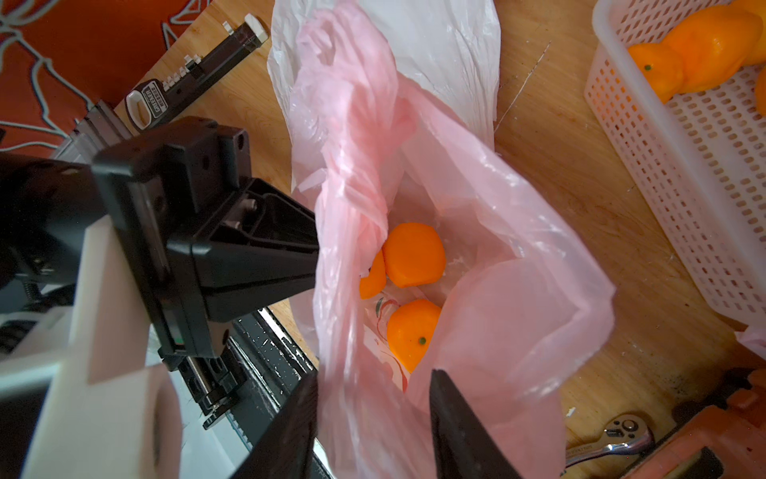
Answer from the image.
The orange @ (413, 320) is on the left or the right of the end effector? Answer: I'd say right.
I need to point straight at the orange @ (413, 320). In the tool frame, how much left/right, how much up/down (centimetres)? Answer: In gripper coordinates, pointing the fingers straight at the orange @ (413, 320) calls for a shift of 4.1 cm to the right and 12.5 cm down.
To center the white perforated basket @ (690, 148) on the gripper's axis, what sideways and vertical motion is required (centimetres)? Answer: It's 25.8 cm to the right and 4.8 cm up.
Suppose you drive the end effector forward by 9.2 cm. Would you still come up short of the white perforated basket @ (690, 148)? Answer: Yes
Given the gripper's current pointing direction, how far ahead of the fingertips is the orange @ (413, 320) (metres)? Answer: Roughly 0.164 m.
